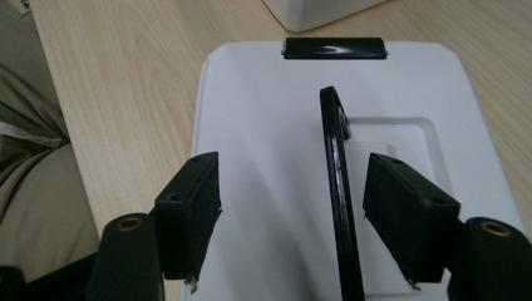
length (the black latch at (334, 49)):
6.9 centimeters
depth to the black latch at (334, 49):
18.4 centimeters
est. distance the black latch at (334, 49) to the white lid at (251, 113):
7.3 centimeters
